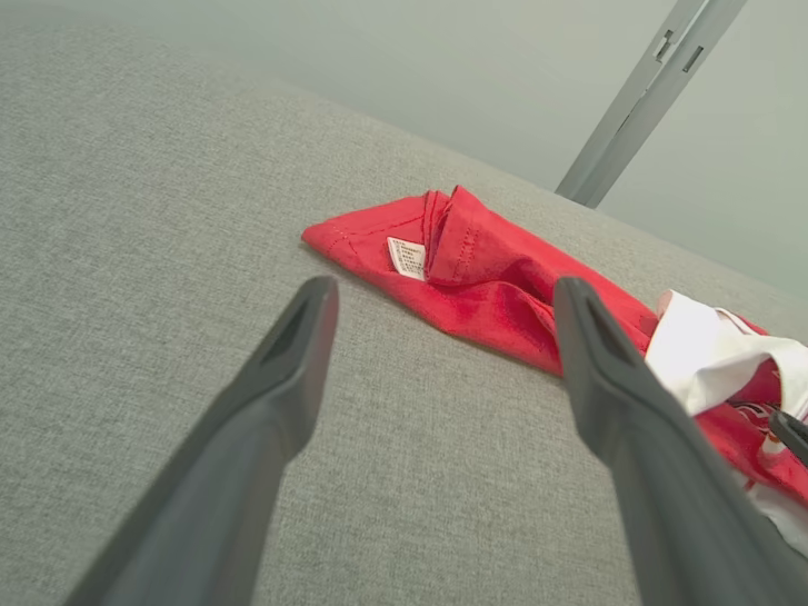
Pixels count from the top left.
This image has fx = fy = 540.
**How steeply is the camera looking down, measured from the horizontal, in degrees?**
~44 degrees

